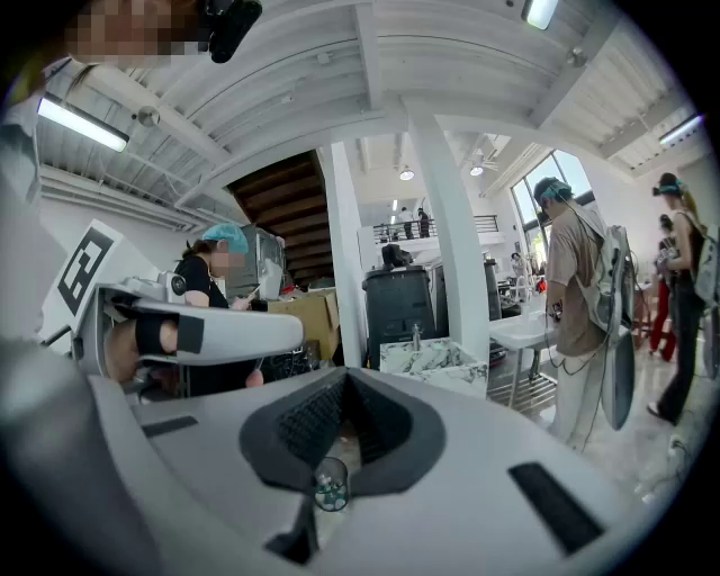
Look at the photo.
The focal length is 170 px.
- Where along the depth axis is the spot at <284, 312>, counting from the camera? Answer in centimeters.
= 117.8
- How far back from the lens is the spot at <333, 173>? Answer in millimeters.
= 1352
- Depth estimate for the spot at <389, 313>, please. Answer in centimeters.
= 133.9
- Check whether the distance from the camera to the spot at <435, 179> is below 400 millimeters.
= no
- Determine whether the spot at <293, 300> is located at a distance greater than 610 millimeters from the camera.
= yes
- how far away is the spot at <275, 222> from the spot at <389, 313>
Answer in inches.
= 83.1
